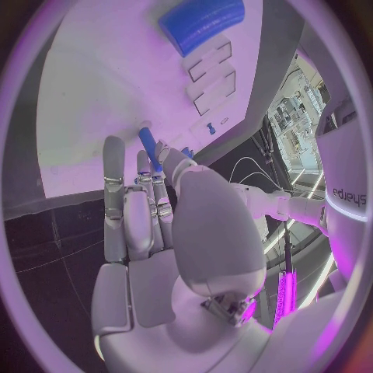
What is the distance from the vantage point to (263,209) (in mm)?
349

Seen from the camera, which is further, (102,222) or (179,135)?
(102,222)

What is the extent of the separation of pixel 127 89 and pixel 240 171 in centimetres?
78.4

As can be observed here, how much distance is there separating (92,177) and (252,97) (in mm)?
386

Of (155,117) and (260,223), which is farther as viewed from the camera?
(260,223)

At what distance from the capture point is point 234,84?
11.0 centimetres

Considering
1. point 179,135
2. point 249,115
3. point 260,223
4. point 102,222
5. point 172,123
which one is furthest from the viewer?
point 260,223

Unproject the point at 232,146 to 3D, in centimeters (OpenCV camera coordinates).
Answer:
(29.9, -19.4, 58.0)

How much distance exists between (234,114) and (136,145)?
245 millimetres

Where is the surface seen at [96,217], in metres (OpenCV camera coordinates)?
(-0.575, 0.166, 0.545)

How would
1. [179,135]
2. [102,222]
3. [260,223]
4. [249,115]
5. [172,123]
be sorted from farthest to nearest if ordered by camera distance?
[260,223], [102,222], [249,115], [179,135], [172,123]

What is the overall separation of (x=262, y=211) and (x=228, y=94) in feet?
1.293

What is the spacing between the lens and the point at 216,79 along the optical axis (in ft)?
0.330

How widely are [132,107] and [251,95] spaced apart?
257 mm

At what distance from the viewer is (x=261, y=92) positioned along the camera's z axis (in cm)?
18.0

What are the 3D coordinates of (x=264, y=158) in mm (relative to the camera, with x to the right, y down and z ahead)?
(592, -158, 612)

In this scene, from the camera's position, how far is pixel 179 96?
122 mm

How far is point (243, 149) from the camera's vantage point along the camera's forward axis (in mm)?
672

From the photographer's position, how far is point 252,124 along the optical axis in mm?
385

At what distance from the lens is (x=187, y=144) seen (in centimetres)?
26.1

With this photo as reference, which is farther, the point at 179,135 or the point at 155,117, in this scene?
the point at 179,135

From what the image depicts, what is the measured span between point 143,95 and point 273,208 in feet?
1.809

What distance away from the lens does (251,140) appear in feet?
2.096
